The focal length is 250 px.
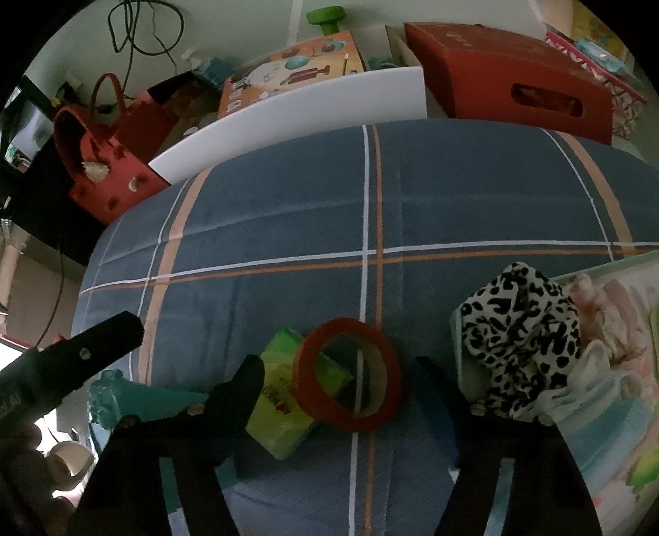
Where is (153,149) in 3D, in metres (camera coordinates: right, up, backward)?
(-0.308, 0.242, -0.301)

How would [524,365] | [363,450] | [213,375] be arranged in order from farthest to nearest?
1. [213,375]
2. [363,450]
3. [524,365]

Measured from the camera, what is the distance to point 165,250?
23.8 cm

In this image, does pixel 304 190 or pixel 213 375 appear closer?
pixel 213 375

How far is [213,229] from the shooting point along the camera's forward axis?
0.724 feet

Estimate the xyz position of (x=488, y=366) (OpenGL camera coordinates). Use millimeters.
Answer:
(71, -35, -98)

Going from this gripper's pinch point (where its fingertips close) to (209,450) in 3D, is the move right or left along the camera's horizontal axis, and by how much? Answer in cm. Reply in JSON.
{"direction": "left", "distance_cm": 4.0}

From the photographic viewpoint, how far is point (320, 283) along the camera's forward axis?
6.56 inches

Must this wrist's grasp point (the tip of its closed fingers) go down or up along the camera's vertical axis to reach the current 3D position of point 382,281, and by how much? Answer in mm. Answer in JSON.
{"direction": "up", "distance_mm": 42}

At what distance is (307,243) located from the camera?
181 millimetres

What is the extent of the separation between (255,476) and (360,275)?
6.14 inches

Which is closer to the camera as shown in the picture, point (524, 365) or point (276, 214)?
point (524, 365)

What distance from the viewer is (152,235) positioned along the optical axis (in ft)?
0.85

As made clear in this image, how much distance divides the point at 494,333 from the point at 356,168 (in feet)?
0.55

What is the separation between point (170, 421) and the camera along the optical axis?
65mm

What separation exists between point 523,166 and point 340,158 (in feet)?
0.54

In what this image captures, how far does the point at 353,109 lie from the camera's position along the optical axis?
234mm

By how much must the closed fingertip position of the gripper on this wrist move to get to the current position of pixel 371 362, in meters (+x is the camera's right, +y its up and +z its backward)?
(0.020, -0.003, -0.007)

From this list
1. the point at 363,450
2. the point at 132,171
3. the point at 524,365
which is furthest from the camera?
the point at 132,171

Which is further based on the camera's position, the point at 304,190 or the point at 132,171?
the point at 132,171

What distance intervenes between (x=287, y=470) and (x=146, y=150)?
1.563 ft

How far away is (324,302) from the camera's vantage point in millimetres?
161

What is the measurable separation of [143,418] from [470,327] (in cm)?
16.4

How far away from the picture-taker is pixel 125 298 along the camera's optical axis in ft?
0.79

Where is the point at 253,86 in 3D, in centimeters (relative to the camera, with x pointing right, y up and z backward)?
(-12.4, 31.9, -28.6)

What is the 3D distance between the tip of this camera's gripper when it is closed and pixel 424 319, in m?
0.06

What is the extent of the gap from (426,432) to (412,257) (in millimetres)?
105
